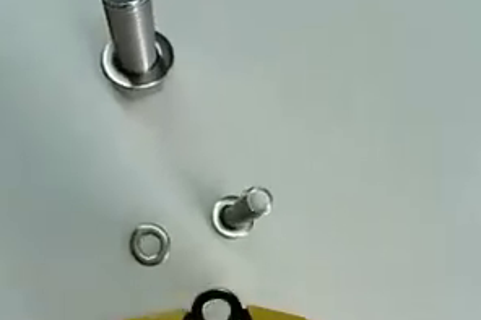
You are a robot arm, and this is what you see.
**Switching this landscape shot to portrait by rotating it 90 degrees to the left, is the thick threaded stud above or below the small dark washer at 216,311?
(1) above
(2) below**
2

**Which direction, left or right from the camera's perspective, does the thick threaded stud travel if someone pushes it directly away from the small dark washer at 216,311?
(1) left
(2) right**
1

